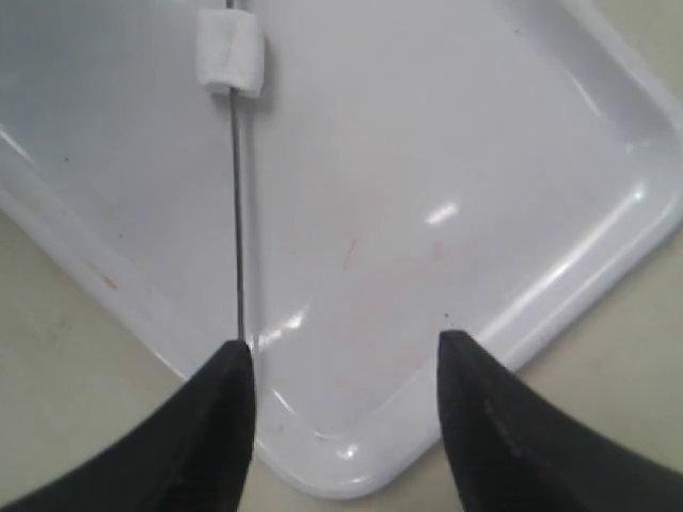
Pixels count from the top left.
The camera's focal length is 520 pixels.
> to point at the tray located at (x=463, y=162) how must the gripper move in left right and up down
I need it in m.
0.044 m right / 0.032 m up
> Tell me whether the jaws would still fall short of the tray once pushed 0.04 m along their axis.
Yes
